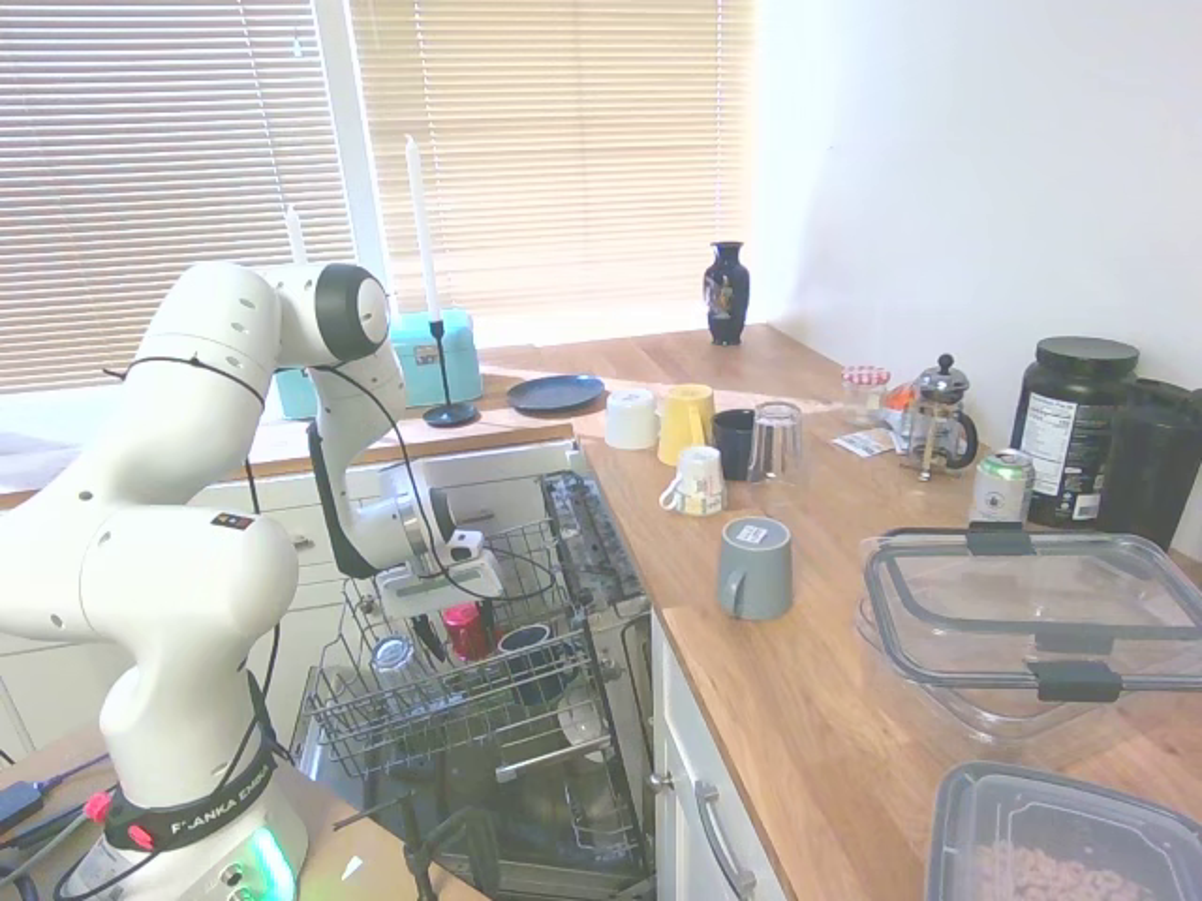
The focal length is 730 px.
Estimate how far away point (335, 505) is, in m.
0.992
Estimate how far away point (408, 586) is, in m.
1.198
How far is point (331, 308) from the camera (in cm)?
73.8
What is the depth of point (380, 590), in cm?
119.9
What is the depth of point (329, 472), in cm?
96.1
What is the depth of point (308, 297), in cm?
74.1
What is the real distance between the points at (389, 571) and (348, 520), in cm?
20.9
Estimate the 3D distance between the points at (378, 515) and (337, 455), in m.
0.132
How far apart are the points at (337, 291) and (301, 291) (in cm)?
3.8
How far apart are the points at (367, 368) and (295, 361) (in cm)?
10.8
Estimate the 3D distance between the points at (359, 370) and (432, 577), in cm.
43.4
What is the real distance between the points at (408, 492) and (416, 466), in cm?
7.2
